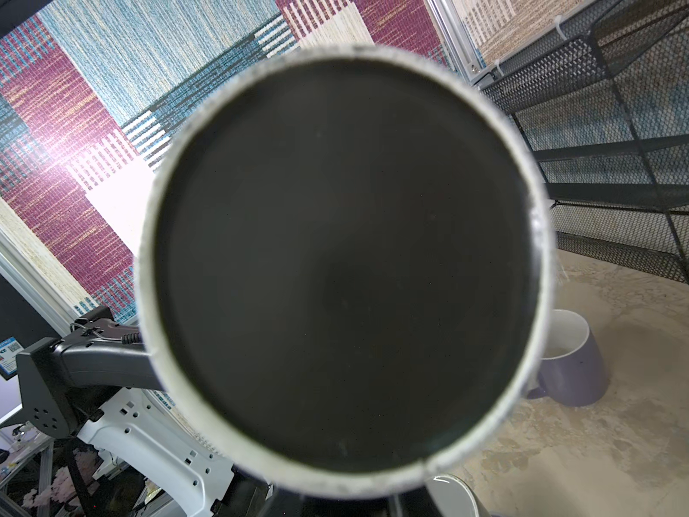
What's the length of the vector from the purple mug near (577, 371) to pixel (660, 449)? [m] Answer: 0.089 m
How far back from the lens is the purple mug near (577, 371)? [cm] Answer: 34.7 cm
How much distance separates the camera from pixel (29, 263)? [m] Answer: 0.630 m
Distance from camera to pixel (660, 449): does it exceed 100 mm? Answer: yes
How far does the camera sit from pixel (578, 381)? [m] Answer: 0.352 m
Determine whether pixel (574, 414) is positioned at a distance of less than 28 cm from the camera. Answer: no
